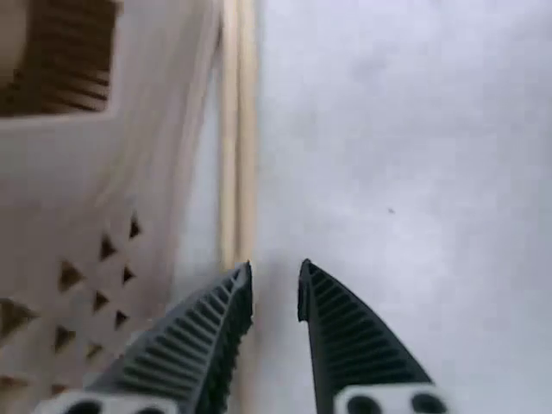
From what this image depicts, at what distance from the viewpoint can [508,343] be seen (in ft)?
0.481

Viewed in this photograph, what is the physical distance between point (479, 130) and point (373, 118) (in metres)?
0.034

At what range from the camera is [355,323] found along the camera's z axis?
3.93 inches

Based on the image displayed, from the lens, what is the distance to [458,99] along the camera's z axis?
0.414 feet

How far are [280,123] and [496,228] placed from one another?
83mm

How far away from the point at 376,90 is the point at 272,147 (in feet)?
0.126

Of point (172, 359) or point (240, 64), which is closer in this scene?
point (172, 359)

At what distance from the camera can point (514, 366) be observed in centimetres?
14.9

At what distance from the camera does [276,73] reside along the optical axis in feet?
0.422

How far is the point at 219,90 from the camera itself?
135 millimetres

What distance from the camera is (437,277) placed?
0.469 feet

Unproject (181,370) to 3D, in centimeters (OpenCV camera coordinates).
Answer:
(-1.9, 3.7, 8.6)

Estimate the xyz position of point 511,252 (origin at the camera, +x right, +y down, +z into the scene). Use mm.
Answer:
(85, 17, 137)

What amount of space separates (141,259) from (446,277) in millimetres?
107

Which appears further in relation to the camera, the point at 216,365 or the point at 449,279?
the point at 449,279

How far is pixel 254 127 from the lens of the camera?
134 millimetres

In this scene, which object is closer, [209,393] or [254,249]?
[209,393]
